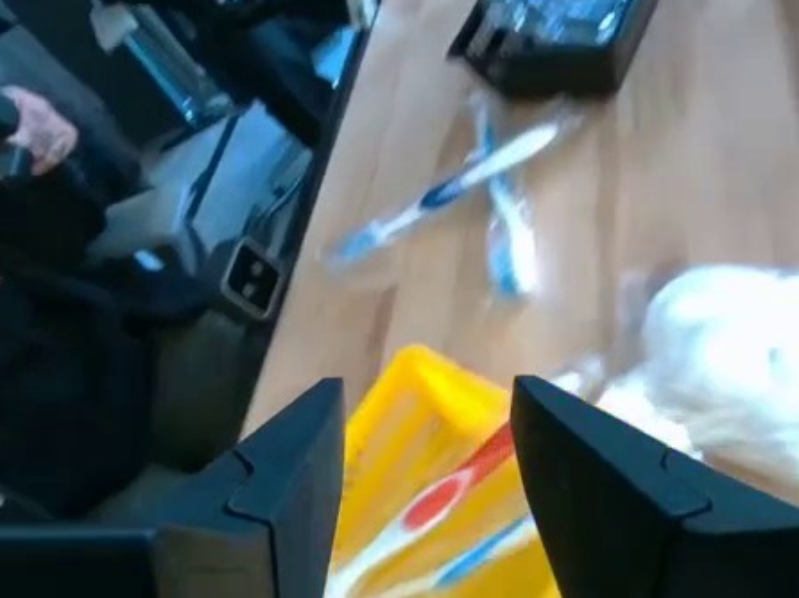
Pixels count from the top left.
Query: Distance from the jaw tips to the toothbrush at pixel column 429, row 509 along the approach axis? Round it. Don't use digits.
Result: Nine centimetres
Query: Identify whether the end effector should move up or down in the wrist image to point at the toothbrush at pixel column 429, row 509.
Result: Down
